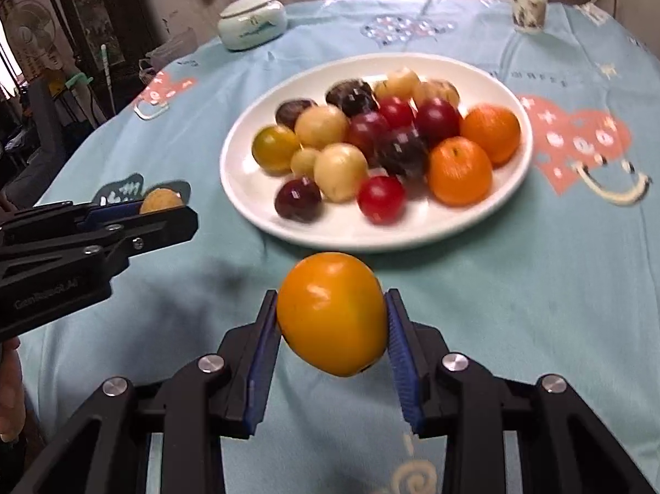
farther of the white plate and the orange-yellow fruit @ [333, 314]: the white plate
the paper cup vs the tan round fruit @ [160, 200] farther: the paper cup
distance from camera to the pale green lidded ceramic jar: 519 mm
the orange-yellow fruit @ [333, 314] ↔ the paper cup @ [528, 5] distance: 544 mm
the orange-yellow fruit @ [333, 314] real width: 36 mm
